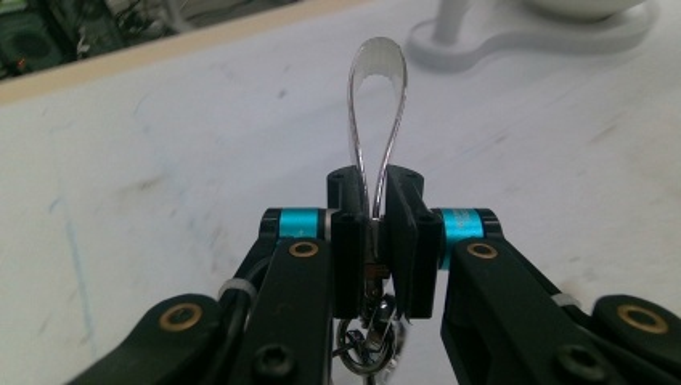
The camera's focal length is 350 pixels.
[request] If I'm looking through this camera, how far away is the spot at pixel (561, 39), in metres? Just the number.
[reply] 0.279
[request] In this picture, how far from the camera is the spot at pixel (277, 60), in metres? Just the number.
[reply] 0.278
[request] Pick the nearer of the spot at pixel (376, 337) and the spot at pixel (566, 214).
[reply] spot at pixel (376, 337)
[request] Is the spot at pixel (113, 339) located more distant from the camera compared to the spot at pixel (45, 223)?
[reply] no
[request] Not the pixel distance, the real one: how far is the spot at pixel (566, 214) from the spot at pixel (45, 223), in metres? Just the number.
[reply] 0.274
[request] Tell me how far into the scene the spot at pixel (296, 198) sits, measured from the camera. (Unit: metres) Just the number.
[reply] 0.191
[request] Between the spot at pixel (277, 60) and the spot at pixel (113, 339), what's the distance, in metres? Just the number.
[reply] 0.219
